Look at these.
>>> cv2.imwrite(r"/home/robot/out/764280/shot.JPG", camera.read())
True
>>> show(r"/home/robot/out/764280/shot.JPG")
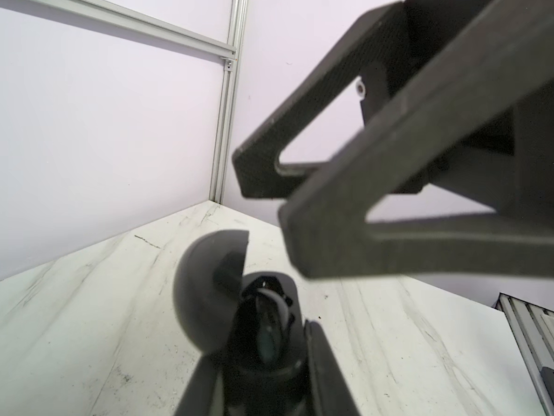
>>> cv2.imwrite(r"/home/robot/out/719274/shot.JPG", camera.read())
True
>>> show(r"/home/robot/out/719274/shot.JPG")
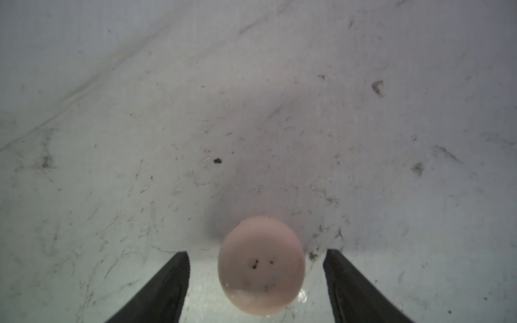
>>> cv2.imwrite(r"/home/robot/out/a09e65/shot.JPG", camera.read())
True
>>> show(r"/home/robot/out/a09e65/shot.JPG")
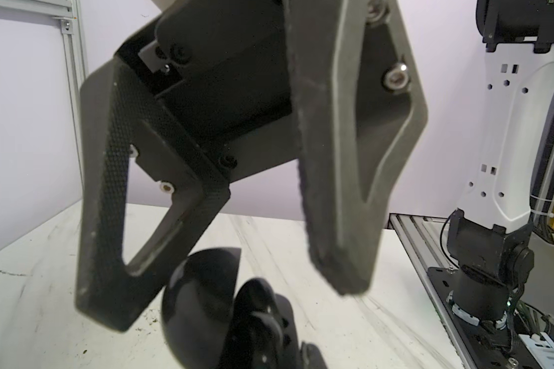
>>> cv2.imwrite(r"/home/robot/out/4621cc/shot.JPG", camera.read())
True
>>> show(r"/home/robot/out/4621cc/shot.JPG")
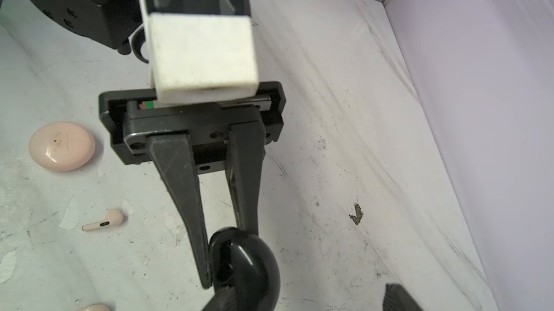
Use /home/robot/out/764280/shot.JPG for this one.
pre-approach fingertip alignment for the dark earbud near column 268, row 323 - 0.1 cm to the left / 1.8 cm up
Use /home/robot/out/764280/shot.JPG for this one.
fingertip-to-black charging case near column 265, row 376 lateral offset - 0.1 cm to the left
